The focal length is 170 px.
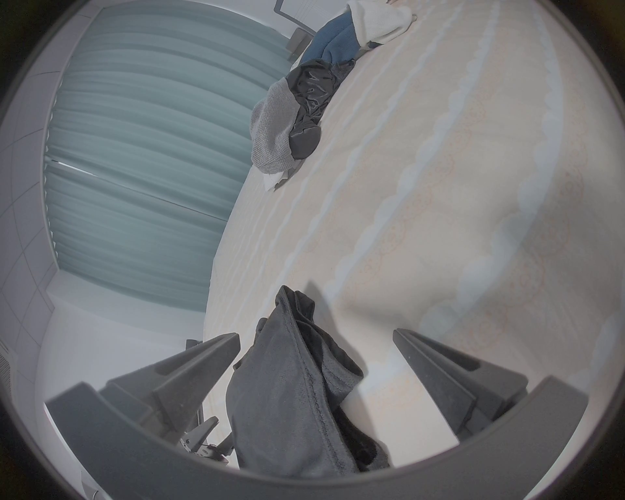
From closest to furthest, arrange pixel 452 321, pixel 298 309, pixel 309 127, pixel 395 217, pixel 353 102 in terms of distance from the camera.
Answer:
pixel 452 321 → pixel 395 217 → pixel 298 309 → pixel 353 102 → pixel 309 127

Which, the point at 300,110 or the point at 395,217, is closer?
the point at 395,217

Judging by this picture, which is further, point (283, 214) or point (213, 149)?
point (213, 149)

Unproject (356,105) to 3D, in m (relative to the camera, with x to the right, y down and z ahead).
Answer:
(0.064, -0.206, 0.190)

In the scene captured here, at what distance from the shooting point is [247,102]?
0.997 metres

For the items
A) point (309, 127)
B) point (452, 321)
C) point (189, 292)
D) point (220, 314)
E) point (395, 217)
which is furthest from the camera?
point (189, 292)

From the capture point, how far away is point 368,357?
9.8 centimetres

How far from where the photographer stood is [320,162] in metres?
0.224

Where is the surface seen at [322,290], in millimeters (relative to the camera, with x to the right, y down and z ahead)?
(10, 37, 153)

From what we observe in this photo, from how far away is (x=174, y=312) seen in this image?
1929mm

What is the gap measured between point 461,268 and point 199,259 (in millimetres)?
2112

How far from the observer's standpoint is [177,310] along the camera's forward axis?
1.971 m

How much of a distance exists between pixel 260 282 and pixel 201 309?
2.573 meters

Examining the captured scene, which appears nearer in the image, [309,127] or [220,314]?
[309,127]

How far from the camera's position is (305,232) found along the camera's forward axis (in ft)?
0.675

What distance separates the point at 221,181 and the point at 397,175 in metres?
1.574

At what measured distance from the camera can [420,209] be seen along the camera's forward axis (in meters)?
0.097

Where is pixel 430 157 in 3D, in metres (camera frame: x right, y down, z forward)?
(0.084, -0.066, 0.095)

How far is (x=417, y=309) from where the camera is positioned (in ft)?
0.274

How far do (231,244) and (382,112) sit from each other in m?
0.711

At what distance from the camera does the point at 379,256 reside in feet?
0.377

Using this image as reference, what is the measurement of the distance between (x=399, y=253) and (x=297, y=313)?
0.094 m

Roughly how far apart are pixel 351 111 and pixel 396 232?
0.206m
